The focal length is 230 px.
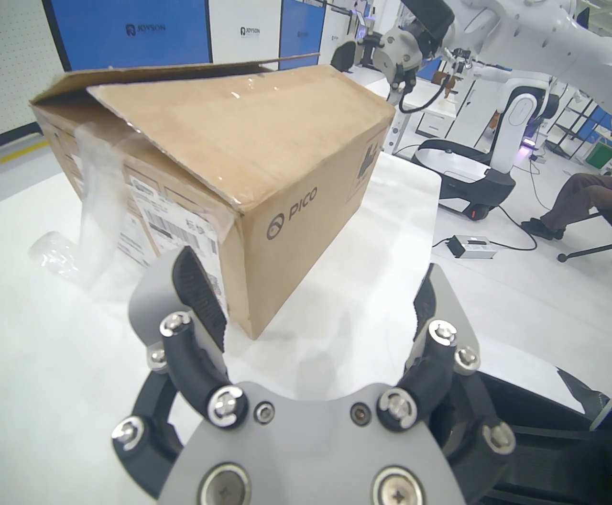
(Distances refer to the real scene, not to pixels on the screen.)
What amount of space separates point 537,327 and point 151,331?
1593mm

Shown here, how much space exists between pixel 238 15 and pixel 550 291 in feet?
12.583

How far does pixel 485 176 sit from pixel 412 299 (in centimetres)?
158.9

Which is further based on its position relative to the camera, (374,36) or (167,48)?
(167,48)

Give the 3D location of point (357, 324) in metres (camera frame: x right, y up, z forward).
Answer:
(0.053, -0.084, 0.264)

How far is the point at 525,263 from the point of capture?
139.6cm

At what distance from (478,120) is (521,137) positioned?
1.342 meters

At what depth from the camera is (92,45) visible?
1.505 metres

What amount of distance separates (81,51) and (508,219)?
3.481 m

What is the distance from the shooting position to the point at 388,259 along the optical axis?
1.126ft

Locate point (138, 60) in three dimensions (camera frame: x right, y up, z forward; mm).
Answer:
(-1507, 1663, 1823)

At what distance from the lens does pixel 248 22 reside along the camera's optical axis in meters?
2.545

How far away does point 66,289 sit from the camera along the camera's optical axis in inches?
9.14

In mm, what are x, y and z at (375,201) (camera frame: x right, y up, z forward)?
(122, 100, 444)

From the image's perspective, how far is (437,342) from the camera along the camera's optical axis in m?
0.079

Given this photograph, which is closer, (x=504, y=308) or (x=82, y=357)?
(x=82, y=357)

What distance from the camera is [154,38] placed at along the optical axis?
183.7 centimetres

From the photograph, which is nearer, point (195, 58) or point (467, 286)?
point (467, 286)

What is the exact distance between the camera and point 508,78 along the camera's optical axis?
142.3 centimetres

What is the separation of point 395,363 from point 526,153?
13.293ft

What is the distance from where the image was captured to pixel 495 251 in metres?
1.353

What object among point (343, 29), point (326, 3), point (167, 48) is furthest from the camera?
point (343, 29)

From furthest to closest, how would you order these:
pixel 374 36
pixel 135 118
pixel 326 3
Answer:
pixel 326 3, pixel 374 36, pixel 135 118
